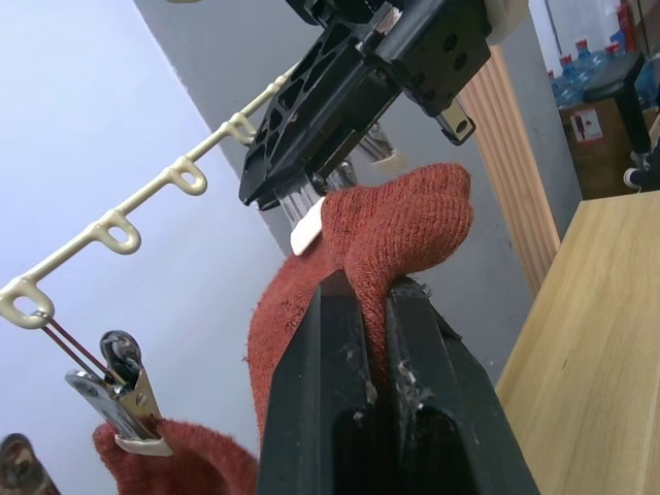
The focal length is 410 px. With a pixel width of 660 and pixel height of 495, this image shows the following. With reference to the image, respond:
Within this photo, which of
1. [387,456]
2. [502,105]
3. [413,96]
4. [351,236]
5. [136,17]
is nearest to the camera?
[387,456]

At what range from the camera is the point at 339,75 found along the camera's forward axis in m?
0.131

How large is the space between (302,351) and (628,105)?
108.9 cm

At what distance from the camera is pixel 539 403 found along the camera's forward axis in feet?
0.940

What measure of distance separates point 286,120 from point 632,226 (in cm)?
42.6

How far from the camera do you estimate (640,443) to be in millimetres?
234

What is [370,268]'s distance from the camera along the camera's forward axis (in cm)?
7.8

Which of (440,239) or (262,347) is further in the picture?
(262,347)

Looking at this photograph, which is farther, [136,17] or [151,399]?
[136,17]

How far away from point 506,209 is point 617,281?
132 millimetres

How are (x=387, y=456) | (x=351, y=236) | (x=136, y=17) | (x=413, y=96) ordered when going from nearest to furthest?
(x=387, y=456) → (x=351, y=236) → (x=413, y=96) → (x=136, y=17)

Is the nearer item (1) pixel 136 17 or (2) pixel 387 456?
(2) pixel 387 456

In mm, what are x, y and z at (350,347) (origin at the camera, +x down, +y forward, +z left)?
(17, 65, -4)

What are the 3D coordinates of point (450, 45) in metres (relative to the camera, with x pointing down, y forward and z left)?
(-0.062, 0.129, -0.041)

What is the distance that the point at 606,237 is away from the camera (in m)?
0.409

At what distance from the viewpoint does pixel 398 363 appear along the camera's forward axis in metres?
0.064

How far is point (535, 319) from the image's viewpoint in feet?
1.182

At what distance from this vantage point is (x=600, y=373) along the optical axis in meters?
0.284

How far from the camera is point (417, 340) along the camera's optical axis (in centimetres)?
6.6

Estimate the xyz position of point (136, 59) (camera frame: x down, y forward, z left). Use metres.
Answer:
(-0.413, 0.929, 0.422)

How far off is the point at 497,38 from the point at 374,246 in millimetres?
108

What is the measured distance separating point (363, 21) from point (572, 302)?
1.095 ft

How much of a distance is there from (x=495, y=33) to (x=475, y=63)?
13 millimetres
